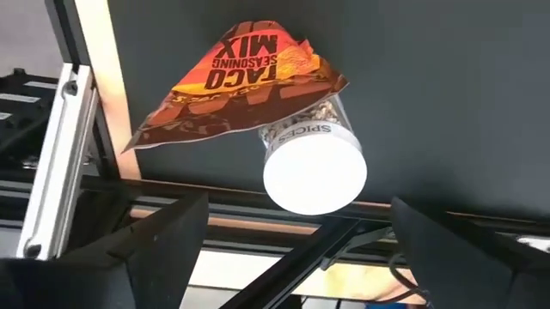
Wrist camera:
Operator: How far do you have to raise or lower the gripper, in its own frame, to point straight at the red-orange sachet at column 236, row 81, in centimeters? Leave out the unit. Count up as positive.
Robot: 4.2
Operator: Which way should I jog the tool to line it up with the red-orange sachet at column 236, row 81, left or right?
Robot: left
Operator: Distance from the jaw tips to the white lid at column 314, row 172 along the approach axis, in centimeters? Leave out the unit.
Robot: 2.0
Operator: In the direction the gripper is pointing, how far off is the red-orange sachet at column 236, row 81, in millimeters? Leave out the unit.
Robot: 44
